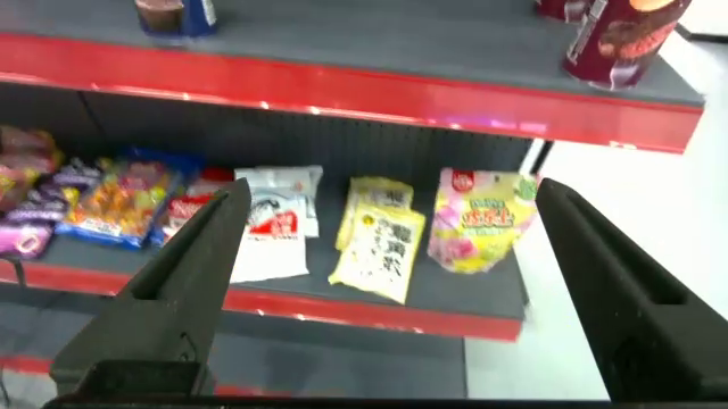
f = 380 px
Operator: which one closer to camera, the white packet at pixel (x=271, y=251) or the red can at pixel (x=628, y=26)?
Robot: the red can
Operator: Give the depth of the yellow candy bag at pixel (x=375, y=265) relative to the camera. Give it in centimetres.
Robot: approx. 66 cm
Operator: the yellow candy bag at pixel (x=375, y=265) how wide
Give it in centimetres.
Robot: approx. 12 cm
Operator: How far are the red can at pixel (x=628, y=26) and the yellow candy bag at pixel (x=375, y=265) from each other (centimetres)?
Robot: approx. 48 cm
